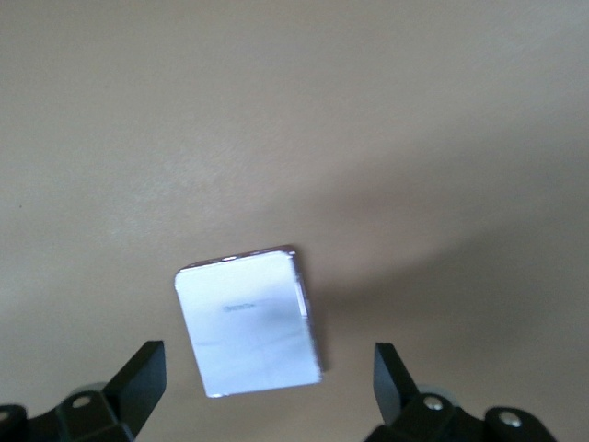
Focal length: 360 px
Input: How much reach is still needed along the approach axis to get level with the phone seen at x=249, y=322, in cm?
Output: 4.7 centimeters.
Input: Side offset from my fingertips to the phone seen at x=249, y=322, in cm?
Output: Left by 1.7 centimeters.
